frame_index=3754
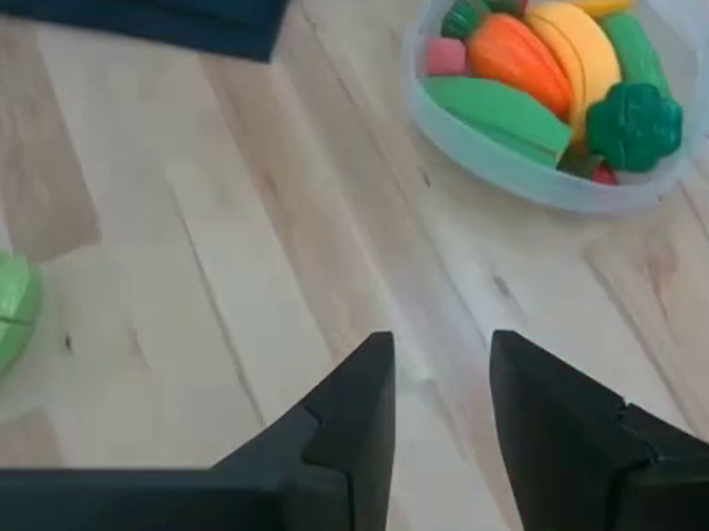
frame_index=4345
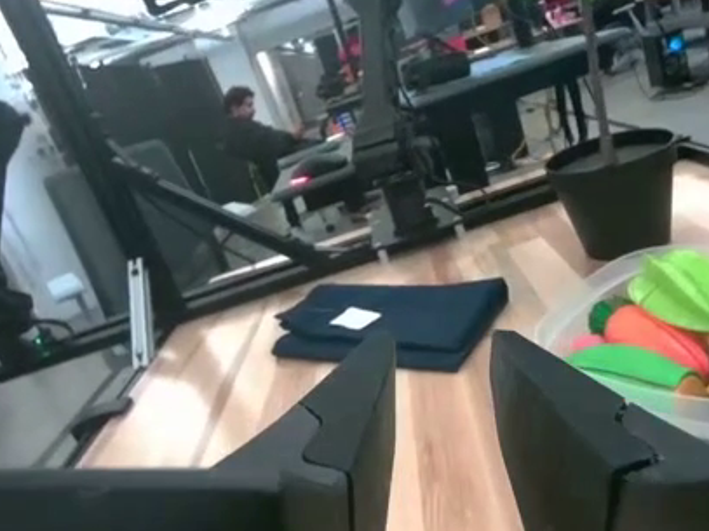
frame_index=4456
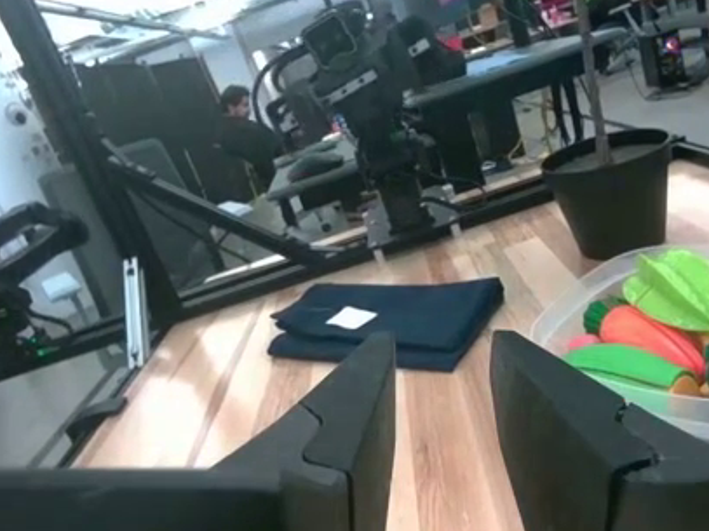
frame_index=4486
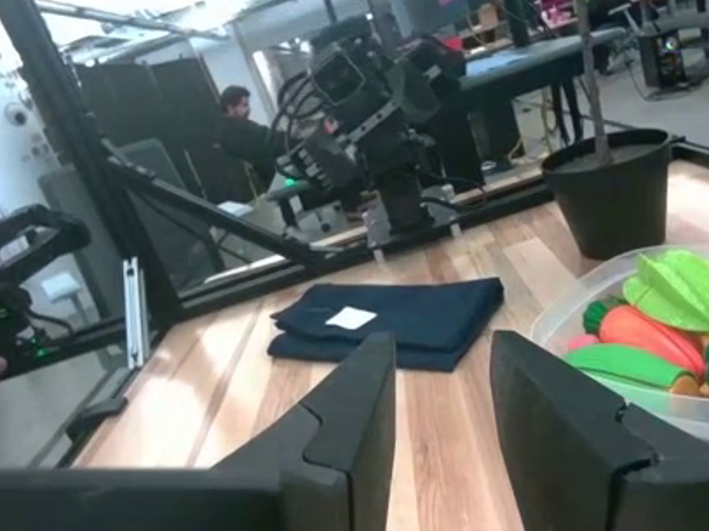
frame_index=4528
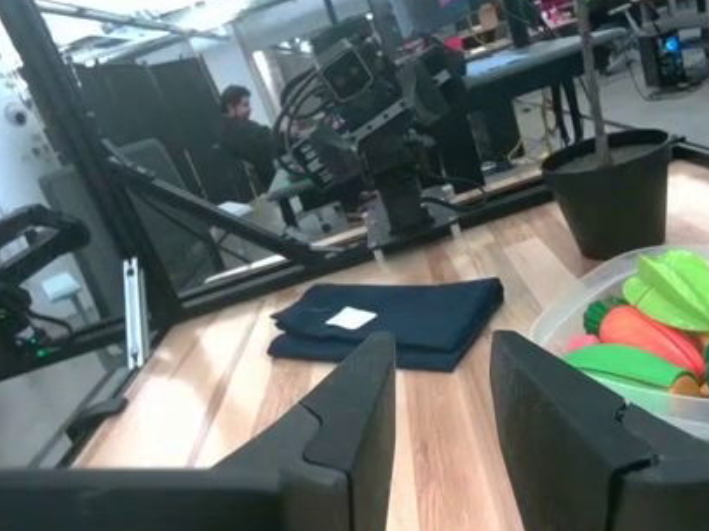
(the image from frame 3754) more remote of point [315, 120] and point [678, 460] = point [315, 120]
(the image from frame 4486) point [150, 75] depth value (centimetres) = 411.2
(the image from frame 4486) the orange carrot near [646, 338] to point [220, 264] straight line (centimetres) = 71.4
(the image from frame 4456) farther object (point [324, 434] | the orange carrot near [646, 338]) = orange carrot near [646, 338]
